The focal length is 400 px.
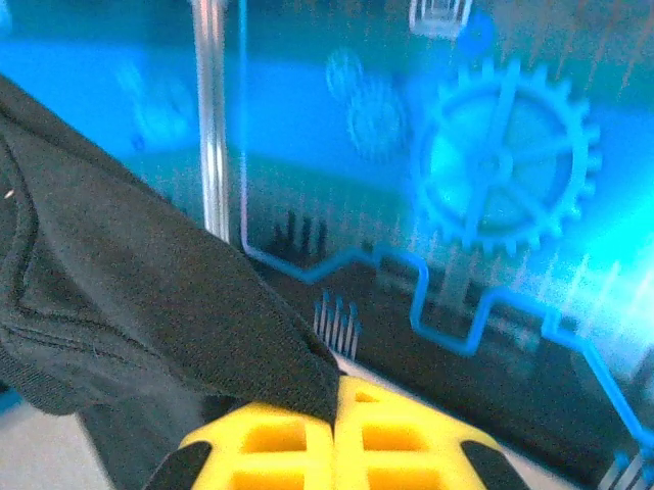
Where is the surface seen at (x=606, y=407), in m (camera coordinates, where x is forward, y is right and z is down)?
(0.621, 0.436, 0.249)

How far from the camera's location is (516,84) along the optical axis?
1.813 feet

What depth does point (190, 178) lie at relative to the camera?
92.8 centimetres

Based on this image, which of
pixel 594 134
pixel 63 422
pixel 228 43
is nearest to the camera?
pixel 594 134

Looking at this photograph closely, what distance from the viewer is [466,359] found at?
2.438 ft

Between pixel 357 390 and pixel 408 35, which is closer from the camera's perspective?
pixel 357 390

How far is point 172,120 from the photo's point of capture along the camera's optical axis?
84.1 cm

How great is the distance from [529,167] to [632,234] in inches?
6.22

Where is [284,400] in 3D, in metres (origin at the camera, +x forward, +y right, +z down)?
(0.076, -0.008, 0.029)

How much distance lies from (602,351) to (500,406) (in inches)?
8.44

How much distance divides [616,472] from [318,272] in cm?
63.3

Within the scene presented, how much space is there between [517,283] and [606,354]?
0.161 metres

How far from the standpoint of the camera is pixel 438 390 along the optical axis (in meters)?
0.802

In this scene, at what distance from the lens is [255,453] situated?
6.0 cm

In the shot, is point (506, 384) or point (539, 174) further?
point (506, 384)

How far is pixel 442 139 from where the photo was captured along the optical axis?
0.638 m

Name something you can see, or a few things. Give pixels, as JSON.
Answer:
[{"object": "shirt", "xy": [123, 295]}]

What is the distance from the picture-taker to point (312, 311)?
0.947m
